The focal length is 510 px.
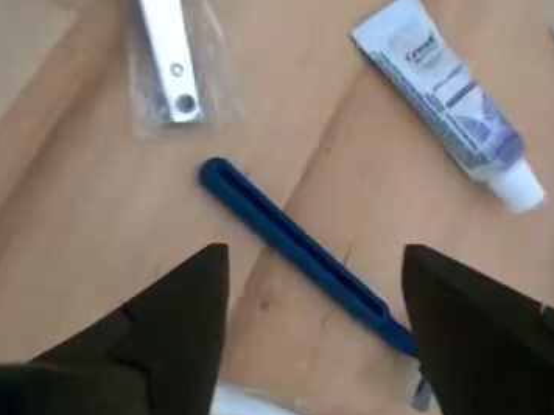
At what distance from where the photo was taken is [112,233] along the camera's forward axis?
15.9 centimetres

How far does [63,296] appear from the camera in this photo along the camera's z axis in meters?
0.152

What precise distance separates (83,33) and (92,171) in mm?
45

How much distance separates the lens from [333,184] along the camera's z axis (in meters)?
0.191

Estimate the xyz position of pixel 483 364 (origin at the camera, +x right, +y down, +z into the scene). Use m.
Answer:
(0.030, 0.023, 0.075)

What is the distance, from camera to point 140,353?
63mm

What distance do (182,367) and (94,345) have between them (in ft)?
0.046

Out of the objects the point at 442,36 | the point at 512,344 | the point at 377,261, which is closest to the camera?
the point at 512,344

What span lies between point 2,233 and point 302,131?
0.105 metres

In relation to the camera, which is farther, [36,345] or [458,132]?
[458,132]

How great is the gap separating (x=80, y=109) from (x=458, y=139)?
0.141m

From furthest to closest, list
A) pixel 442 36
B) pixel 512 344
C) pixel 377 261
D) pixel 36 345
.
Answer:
pixel 442 36 → pixel 377 261 → pixel 36 345 → pixel 512 344

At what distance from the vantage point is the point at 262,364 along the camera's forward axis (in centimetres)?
17.5

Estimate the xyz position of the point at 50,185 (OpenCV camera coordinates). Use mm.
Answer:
(-69, -7, 152)

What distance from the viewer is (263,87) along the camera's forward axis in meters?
0.182

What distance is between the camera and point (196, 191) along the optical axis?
0.170 m

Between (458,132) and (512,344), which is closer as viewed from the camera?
(512,344)

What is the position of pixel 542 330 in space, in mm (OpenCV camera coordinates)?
(35, 16, 68)

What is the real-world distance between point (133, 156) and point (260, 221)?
0.155ft

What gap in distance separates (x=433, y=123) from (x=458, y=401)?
0.458 ft

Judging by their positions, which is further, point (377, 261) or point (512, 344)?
point (377, 261)

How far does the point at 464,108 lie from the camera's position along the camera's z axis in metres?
0.199

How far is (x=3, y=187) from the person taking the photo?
0.147m
